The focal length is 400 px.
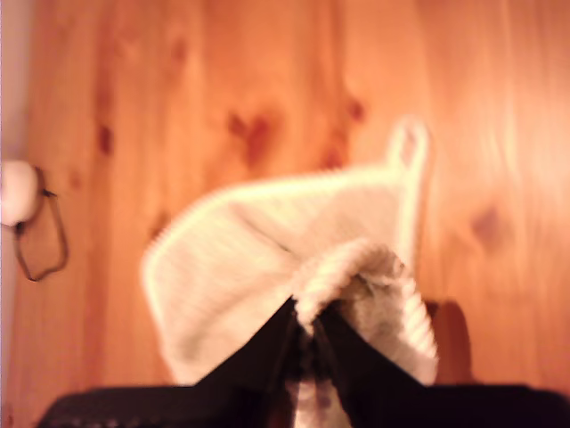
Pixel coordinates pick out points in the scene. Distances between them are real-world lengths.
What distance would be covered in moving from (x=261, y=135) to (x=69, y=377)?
1.138 ft

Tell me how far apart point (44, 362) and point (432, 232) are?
1.551 feet

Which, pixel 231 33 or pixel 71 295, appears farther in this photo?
pixel 71 295

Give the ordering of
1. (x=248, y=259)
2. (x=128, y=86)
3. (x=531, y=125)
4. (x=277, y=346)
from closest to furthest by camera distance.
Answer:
(x=277, y=346) → (x=531, y=125) → (x=248, y=259) → (x=128, y=86)

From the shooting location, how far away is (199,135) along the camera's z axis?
347 mm

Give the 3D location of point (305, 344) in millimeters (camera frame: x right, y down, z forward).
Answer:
(3, 35, 115)

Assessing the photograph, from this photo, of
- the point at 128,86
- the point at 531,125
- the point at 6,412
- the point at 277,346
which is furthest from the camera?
the point at 6,412

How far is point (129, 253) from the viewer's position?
0.393m

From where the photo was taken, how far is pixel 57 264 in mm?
474

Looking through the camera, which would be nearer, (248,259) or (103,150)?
(248,259)

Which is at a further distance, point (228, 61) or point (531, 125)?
point (228, 61)

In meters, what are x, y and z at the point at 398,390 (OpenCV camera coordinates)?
(0.015, 0.025, 0.060)

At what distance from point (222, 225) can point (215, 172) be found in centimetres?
4.7

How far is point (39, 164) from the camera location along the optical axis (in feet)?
1.719

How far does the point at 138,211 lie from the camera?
0.390m

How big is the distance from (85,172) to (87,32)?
0.167 m

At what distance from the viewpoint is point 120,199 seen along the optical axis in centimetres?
40.9

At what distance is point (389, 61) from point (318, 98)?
0.053 metres

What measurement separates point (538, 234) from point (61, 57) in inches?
22.07

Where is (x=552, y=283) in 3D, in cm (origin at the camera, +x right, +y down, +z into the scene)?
(12.2, 2.9, 19.2)

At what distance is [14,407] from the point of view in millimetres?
510

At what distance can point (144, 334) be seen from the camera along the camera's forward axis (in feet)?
1.212

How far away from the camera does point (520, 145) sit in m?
0.203
